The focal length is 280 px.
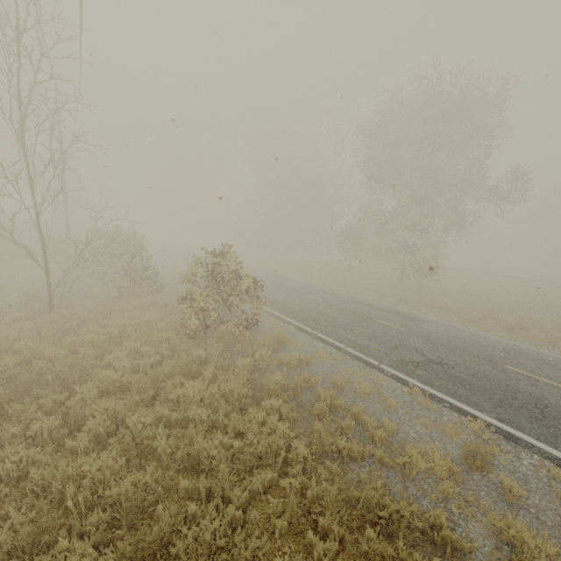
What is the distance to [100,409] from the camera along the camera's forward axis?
555 cm

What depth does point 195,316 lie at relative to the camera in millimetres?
9492

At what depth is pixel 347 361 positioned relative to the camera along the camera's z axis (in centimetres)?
917

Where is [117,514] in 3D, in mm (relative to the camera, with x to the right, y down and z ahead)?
(-2237, 3208, 3838)

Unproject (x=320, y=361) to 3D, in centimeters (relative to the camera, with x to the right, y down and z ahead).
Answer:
(129, 262, 906)

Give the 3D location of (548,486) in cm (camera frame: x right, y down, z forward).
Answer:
(477, 367, 499)

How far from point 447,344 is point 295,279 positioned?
13168 millimetres

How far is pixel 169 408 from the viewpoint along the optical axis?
20.0ft

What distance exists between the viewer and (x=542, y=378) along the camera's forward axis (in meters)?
8.55

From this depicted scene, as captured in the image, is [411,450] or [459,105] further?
[459,105]

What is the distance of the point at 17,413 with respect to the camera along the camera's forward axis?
539cm

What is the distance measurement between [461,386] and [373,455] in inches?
160

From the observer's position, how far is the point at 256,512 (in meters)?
4.21

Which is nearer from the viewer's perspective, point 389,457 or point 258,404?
point 389,457

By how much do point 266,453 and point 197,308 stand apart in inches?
211

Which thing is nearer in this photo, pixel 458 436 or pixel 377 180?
pixel 458 436

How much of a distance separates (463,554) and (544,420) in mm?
4599

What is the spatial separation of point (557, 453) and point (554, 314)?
15331 millimetres

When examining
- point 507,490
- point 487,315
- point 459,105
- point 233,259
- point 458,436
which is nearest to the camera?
point 507,490

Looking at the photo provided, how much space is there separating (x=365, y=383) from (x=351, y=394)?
56 centimetres

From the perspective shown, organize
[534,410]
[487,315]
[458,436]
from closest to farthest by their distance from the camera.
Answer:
[458,436] → [534,410] → [487,315]
